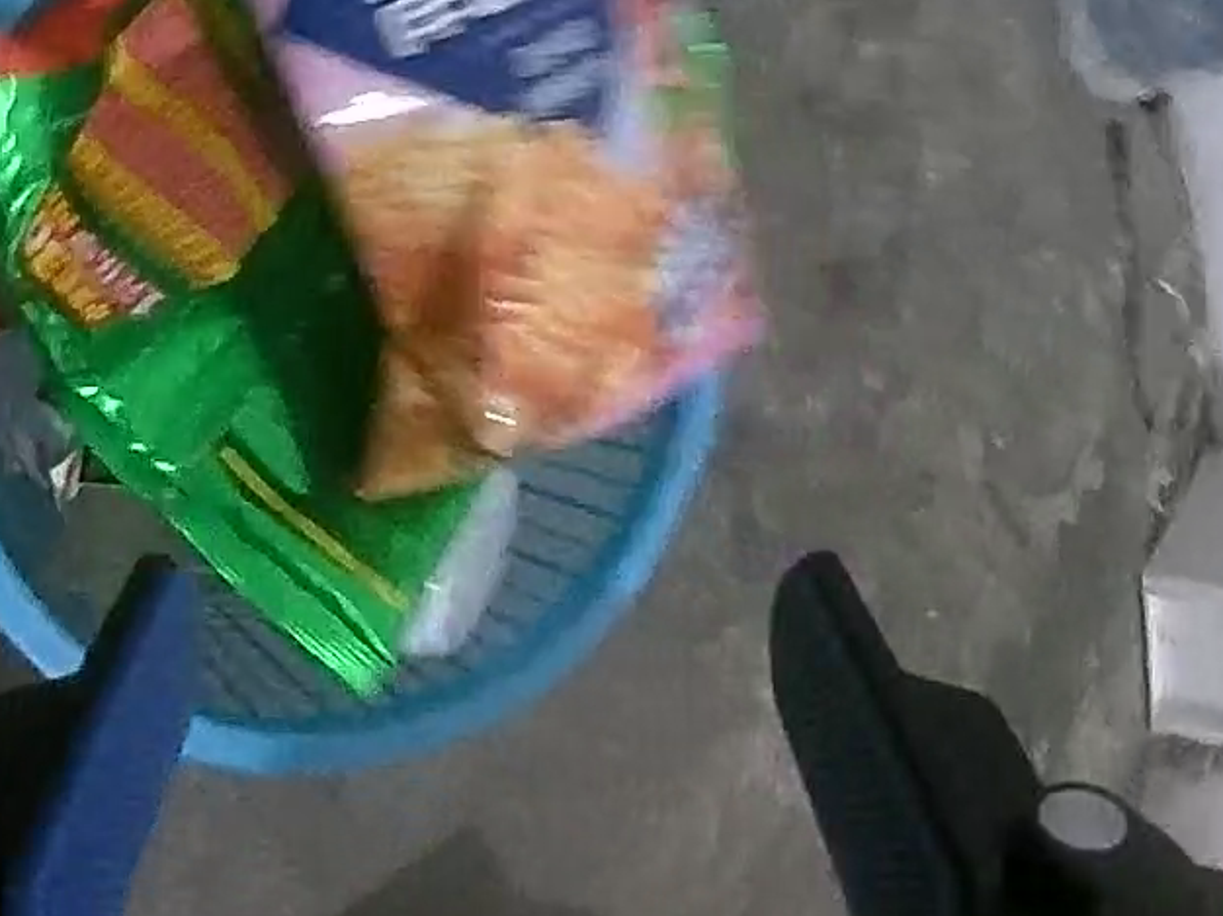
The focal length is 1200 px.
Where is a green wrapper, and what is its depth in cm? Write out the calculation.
Location: (194, 297)
Endpoints: (54, 0), (380, 682)
Size in pixels = sqrt((380 - 54)**2 + (682 - 0)**2) = 756 px
True size ~ 18.2 cm
Depth = focal length * true size / size in pixels = 1200 * 18.2 / 756 = 28.9 cm
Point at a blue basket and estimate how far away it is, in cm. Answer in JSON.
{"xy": [594, 510], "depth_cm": 39.5}
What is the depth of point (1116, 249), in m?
1.078
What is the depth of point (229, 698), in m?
0.324
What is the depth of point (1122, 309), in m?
1.088
